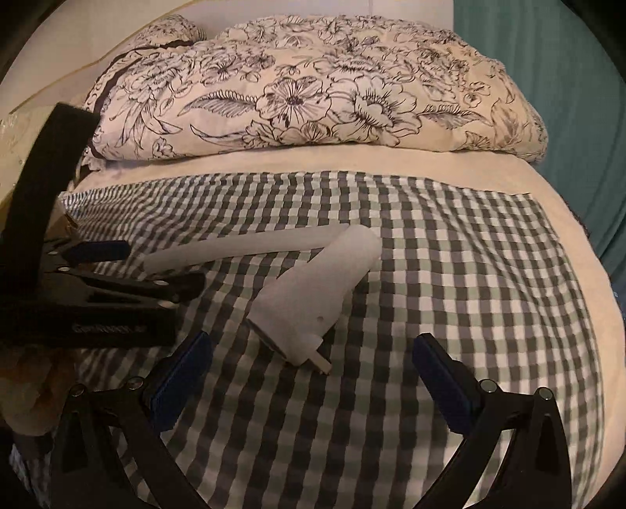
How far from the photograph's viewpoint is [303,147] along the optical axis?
32.9 cm

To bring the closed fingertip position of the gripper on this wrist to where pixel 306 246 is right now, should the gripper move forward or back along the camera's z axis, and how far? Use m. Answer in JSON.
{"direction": "forward", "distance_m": 0.064}

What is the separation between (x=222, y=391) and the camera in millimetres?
127

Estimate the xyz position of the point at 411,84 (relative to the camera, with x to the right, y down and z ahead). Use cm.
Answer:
(14.6, -26.3, 26.1)

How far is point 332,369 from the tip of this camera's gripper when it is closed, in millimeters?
29

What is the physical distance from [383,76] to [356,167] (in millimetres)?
166

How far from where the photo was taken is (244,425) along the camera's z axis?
0.112 metres

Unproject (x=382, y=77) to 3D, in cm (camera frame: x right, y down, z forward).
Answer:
(10.2, -26.8, 26.3)

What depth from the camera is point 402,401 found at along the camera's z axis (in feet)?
0.373

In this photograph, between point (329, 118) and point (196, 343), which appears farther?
point (329, 118)

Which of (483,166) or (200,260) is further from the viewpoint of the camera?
(483,166)

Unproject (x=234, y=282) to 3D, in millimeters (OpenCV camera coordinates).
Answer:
(-61, 15, 182)

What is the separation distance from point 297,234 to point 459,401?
16.8cm

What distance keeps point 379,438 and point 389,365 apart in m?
0.045

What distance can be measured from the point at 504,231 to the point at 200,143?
423mm

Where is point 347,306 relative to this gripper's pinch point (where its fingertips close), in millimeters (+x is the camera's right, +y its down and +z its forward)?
(22, -7, 29)

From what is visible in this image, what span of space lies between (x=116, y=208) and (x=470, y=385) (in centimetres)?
44.2

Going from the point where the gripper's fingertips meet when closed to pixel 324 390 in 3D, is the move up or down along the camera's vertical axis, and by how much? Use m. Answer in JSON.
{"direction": "down", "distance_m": 0.037}

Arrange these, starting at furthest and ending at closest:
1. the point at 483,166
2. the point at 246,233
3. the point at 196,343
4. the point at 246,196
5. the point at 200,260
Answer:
the point at 483,166 → the point at 246,196 → the point at 246,233 → the point at 200,260 → the point at 196,343

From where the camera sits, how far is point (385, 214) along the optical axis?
0.201 meters

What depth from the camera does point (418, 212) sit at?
0.642ft

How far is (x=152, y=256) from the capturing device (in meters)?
0.194

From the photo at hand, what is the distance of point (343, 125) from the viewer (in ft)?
0.972

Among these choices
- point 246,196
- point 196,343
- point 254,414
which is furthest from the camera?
point 246,196

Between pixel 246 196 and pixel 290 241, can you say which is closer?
pixel 290 241

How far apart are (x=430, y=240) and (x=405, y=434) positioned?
0.143 metres

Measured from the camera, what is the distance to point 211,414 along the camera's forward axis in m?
0.116
